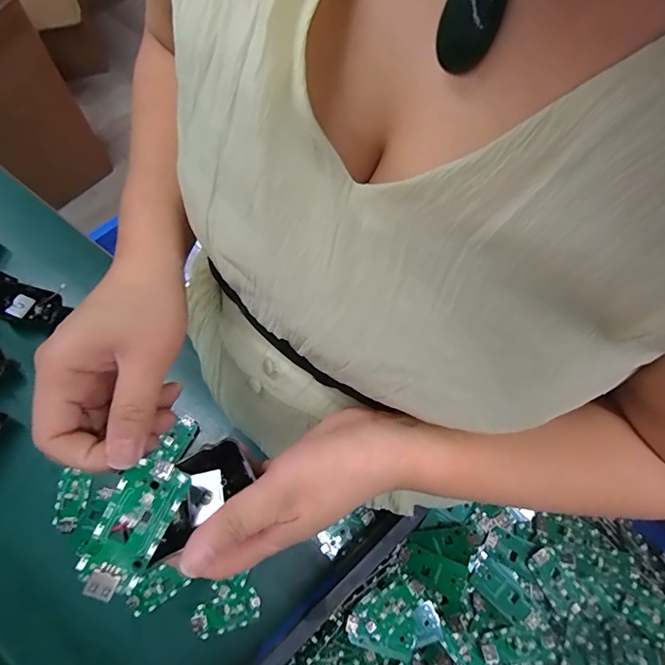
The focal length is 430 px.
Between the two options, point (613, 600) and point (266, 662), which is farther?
point (613, 600)

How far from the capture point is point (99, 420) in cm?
23.4

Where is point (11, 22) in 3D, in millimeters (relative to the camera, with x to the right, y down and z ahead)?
(-790, -763, 1057)

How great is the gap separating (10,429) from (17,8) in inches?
46.89

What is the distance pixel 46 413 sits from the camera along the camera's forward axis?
0.20 m

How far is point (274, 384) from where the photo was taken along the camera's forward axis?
0.29 meters

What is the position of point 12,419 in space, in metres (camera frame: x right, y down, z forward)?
(-0.344, 0.093, 0.461)

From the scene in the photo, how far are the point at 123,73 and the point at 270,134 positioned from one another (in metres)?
2.07

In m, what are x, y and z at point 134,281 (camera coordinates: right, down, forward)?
(-0.099, -0.026, 0.214)

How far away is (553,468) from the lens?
229mm

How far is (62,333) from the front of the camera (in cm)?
20.1

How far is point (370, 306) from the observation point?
16.5cm

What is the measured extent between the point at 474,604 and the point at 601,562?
0.421 ft

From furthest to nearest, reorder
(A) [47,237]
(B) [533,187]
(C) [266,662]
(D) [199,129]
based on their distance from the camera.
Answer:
(A) [47,237] → (C) [266,662] → (D) [199,129] → (B) [533,187]

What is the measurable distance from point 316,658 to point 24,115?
57.25 inches

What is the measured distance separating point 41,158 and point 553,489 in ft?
5.09

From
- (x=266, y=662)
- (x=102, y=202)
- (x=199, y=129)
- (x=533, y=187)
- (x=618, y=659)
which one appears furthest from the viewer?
(x=102, y=202)

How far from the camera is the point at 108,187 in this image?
1537 millimetres

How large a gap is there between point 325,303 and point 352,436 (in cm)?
7.3

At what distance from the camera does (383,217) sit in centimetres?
14.8

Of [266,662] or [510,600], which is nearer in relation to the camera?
[266,662]

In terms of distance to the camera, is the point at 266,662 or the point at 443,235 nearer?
the point at 443,235

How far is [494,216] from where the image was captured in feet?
0.44
